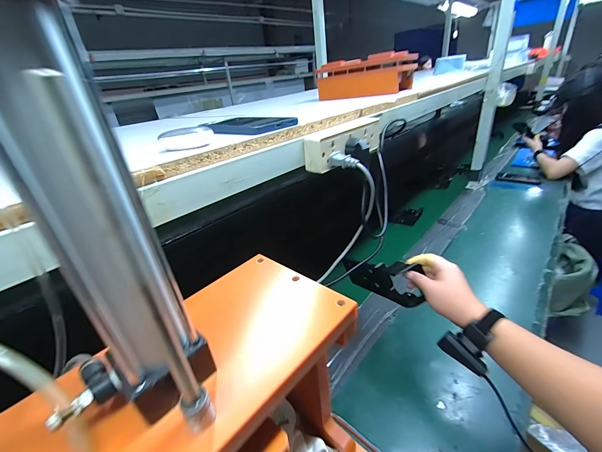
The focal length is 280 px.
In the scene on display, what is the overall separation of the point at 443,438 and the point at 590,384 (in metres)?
0.229

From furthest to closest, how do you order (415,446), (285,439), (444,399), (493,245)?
(493,245)
(444,399)
(415,446)
(285,439)

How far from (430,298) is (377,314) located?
243mm

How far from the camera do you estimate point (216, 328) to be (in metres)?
1.118

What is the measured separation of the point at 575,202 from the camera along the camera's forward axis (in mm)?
1438

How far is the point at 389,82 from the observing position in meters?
0.710

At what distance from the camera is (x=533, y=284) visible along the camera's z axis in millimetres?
743

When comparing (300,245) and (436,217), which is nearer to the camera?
(436,217)

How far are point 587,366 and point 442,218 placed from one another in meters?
0.788

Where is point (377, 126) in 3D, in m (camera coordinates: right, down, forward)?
(0.133, -0.172, 0.489)

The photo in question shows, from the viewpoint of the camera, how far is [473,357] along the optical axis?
41.7 cm

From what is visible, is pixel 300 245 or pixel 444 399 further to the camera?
pixel 300 245

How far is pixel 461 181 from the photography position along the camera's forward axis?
1381 mm

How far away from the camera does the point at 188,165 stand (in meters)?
0.294

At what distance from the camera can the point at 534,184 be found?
52.86 inches

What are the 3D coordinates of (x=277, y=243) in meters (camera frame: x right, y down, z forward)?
(-0.129, 0.091, 1.511)

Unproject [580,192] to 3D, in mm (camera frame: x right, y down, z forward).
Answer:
(1376, -167, 1392)

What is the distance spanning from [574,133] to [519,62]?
3.088 feet

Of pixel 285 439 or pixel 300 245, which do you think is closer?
pixel 285 439

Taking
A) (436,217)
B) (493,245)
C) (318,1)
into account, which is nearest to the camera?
(493,245)

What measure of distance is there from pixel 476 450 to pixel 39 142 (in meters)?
0.621

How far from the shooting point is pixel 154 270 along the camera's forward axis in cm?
14.9

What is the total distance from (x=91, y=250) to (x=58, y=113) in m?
0.056
